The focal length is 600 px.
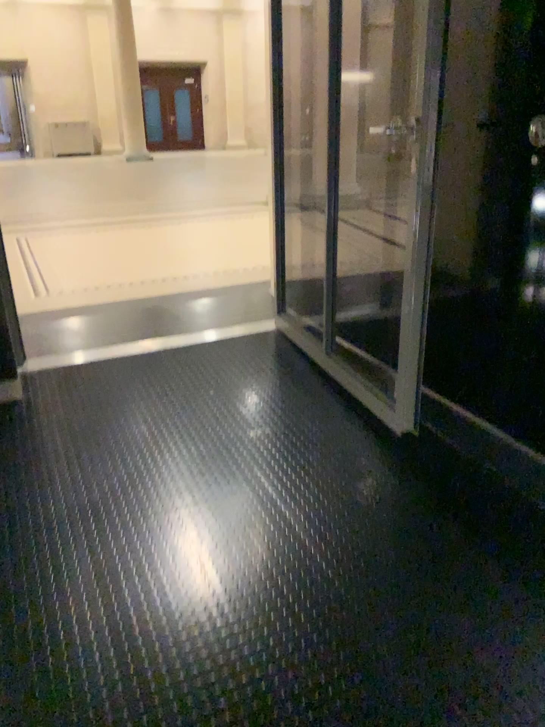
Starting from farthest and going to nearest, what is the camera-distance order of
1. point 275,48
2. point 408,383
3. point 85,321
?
1. point 85,321
2. point 275,48
3. point 408,383

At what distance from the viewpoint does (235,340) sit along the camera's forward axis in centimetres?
329

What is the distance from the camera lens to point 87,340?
10.8ft

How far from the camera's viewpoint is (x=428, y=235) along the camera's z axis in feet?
6.54

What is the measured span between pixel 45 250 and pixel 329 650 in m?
3.87

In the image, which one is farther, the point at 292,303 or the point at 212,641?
the point at 292,303

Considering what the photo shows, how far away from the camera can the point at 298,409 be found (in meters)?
2.55

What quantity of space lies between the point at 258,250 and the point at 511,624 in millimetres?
3535

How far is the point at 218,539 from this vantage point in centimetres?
181

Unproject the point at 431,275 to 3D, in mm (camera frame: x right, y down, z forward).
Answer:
(578, -289, 2180)

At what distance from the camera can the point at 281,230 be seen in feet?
10.4

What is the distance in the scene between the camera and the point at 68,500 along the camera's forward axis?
1.99 m

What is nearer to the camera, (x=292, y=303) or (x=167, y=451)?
(x=167, y=451)

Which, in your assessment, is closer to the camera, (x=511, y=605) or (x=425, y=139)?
(x=511, y=605)

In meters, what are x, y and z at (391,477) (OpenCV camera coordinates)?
(0.42, 0.42, 2.11)

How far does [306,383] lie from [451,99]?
1.32m

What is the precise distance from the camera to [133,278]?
14.0 feet

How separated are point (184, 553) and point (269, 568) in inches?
10.0

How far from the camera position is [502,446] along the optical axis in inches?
82.1

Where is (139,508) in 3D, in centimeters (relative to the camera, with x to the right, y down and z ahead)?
(-43, 49, 195)

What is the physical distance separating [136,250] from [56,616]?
348 cm

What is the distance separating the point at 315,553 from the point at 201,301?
89.3 inches

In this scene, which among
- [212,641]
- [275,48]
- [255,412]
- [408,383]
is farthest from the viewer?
[275,48]
